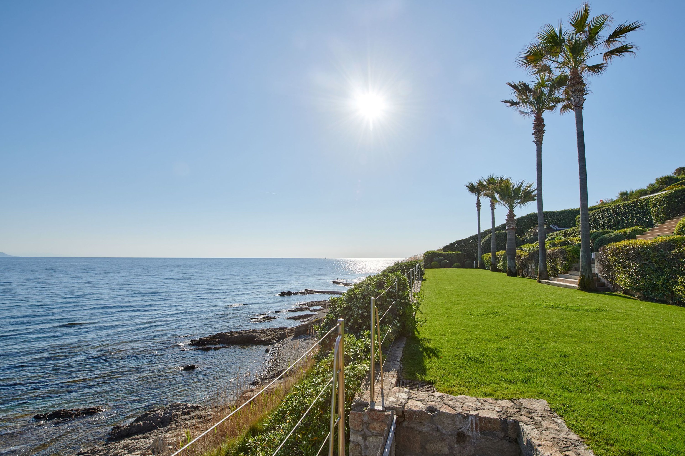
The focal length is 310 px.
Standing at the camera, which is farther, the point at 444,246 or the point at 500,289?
the point at 444,246

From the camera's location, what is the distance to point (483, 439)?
11.6ft

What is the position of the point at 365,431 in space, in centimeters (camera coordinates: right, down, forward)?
(26, 234, 355)

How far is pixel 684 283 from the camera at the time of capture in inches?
335

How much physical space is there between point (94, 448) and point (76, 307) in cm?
2416

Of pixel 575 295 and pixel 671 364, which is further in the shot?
pixel 575 295

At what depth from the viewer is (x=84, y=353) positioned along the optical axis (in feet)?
43.2

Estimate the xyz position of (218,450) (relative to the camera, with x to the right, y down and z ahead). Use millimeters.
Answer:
(-1958, 3515, 4867)

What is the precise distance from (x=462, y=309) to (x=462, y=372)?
15.5 ft

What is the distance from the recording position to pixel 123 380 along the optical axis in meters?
10.2

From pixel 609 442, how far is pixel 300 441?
3.31m

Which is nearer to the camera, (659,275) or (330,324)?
(330,324)

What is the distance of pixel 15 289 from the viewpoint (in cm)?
3747

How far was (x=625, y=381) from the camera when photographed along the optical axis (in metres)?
4.34

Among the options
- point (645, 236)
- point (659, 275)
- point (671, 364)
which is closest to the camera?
point (671, 364)

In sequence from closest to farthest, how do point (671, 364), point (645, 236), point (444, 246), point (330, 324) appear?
point (671, 364)
point (330, 324)
point (645, 236)
point (444, 246)

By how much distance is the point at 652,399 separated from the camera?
386 centimetres

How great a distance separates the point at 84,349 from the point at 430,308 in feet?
49.3

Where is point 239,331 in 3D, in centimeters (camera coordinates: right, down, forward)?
(-513, 520, 1544)

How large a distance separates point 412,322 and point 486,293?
636 cm

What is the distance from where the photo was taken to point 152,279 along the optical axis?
175 ft

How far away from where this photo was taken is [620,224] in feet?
60.7

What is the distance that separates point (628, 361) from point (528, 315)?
3.35 meters
